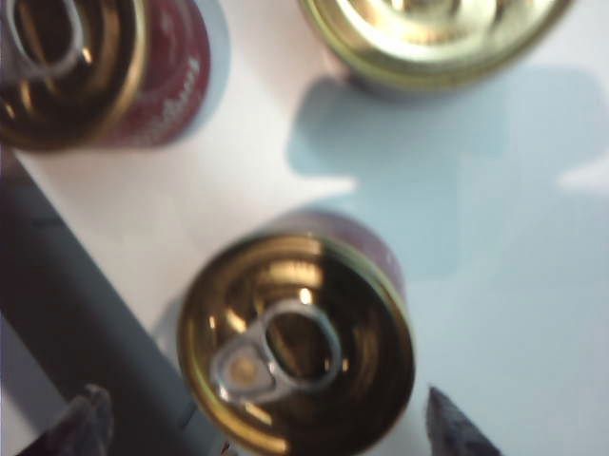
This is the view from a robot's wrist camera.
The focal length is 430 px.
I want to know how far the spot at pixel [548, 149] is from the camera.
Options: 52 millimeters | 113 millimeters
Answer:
113 millimeters
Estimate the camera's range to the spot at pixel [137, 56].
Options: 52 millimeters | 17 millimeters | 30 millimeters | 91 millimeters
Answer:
91 millimeters
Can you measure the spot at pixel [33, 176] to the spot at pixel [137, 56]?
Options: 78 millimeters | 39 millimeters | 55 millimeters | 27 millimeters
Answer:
78 millimeters
